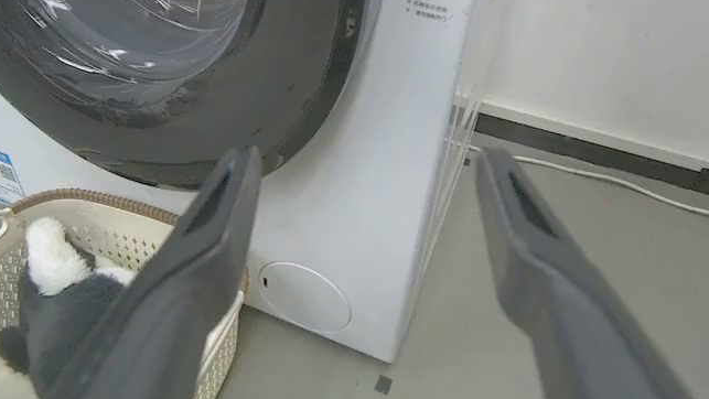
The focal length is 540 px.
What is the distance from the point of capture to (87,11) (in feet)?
1.689

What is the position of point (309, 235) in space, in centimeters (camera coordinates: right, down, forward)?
(-4.5, 3.4, 54.8)

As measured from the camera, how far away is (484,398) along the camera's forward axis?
657mm

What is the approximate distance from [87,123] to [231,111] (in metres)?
0.169

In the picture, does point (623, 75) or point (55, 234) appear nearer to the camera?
point (55, 234)

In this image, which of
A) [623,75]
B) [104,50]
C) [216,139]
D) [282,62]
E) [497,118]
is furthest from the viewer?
[497,118]

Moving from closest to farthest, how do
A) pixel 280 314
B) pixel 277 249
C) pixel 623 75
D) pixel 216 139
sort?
pixel 216 139
pixel 277 249
pixel 280 314
pixel 623 75

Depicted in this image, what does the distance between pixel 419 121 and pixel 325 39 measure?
0.346ft

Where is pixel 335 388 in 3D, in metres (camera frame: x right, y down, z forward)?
(-0.022, 0.215, 0.653)

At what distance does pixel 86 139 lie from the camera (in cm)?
51.1

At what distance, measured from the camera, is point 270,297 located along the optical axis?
2.108 feet

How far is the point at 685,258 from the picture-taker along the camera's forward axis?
2.749 ft

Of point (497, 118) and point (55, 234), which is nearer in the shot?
point (55, 234)

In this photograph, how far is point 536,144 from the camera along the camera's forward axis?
0.992m

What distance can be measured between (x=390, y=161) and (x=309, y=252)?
0.163m

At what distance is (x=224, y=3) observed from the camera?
1.474 feet

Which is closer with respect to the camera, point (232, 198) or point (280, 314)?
point (232, 198)

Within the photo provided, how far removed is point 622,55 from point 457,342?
52.0 centimetres

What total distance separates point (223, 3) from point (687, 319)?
72.3 centimetres

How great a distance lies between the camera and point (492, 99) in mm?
966

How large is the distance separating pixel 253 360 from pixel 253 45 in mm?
414

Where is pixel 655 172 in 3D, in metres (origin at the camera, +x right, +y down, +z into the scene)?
(0.525, -0.048, 0.945)

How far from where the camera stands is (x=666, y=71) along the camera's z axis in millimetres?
829
